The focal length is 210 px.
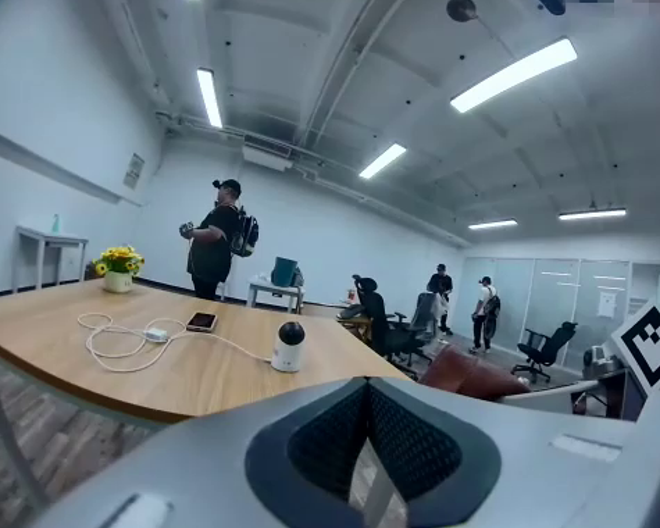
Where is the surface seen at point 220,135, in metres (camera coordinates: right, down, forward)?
(-2.430, -2.754, 4.032)

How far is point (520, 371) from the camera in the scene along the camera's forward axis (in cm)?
231.4

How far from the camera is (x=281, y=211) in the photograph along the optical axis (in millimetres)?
4439

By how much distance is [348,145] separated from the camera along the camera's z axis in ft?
13.40

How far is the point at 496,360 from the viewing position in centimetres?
298.2

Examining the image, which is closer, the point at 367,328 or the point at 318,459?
the point at 318,459

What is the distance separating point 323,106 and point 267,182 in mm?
1968

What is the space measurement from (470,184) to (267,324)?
5280mm

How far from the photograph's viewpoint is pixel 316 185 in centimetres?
467.8

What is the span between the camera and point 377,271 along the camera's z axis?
5.00 m

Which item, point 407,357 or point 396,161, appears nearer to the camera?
point 407,357

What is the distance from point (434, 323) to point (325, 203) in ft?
11.33

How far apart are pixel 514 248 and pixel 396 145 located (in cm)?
441.8

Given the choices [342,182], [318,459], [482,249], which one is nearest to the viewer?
[318,459]

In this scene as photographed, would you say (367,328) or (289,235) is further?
(289,235)

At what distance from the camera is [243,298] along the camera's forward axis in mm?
4157

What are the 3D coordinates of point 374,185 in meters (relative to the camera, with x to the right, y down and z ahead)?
(1.002, -1.859, 4.699)

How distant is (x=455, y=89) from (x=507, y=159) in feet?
6.15

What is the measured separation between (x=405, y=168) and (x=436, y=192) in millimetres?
1348

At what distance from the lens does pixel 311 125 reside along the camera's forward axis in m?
3.59

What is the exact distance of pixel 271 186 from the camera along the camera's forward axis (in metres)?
4.40

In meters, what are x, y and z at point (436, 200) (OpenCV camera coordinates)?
(2.920, -1.814, 5.242)

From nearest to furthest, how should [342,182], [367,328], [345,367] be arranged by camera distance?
1. [345,367]
2. [367,328]
3. [342,182]
